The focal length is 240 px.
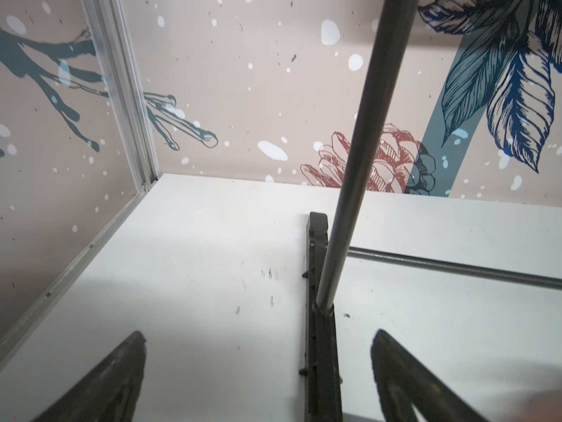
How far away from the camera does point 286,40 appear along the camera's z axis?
1.258 feet

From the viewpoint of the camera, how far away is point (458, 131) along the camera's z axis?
467mm

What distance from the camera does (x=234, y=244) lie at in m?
0.34

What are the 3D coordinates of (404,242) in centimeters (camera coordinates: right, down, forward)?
(18.2, 4.3, 37.9)

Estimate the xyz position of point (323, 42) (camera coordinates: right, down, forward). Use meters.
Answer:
(0.067, -0.256, 0.387)

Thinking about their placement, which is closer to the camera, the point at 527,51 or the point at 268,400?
the point at 268,400

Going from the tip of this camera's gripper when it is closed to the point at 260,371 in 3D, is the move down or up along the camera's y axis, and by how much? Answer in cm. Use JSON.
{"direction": "down", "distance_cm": 8.9}

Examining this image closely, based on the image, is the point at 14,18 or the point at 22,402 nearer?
the point at 22,402

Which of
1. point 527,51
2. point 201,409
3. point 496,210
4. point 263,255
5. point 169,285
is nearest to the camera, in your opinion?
point 201,409

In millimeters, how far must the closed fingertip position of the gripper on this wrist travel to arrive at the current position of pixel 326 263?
125

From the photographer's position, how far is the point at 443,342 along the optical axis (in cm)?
26.5

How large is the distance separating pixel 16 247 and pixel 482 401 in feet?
1.66

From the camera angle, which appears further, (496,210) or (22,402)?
(496,210)

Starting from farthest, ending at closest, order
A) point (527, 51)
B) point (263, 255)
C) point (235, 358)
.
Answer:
point (527, 51) > point (263, 255) > point (235, 358)

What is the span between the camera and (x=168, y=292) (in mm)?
269

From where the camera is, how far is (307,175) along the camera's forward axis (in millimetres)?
511

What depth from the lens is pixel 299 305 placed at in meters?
0.28

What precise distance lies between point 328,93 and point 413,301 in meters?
0.33

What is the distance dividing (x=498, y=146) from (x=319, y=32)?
386 mm

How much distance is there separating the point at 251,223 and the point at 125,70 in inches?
13.13

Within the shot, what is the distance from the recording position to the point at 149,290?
267mm

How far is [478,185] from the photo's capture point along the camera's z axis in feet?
1.70

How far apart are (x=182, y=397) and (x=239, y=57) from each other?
0.44 metres

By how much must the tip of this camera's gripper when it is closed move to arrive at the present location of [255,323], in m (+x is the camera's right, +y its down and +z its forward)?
(-0.018, 0.064, 0.158)

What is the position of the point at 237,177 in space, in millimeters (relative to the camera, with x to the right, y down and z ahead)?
(-97, -69, 512)

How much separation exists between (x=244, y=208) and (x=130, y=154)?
26.3cm

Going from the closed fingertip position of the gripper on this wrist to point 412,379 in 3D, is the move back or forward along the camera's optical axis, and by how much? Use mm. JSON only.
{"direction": "back", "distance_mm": 20}
